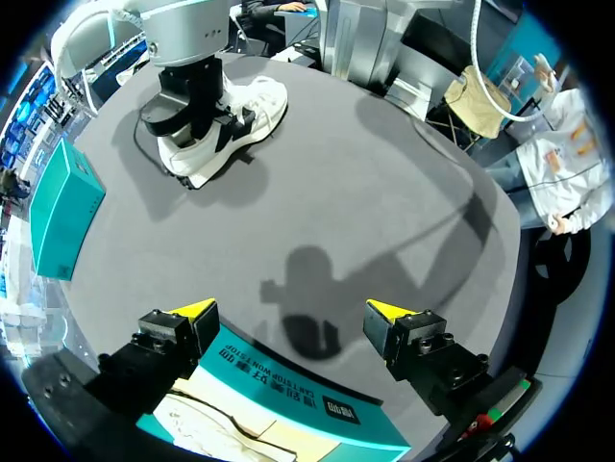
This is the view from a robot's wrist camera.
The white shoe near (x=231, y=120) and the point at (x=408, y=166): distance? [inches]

13.5 inches.

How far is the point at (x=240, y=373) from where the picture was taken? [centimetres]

17.8 centimetres.

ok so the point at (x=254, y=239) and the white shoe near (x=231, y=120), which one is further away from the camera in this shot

The point at (x=254, y=239).

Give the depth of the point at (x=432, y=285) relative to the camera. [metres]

0.307 metres.

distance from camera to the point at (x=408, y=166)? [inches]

14.4 inches.

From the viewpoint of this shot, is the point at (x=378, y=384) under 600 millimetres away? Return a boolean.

True

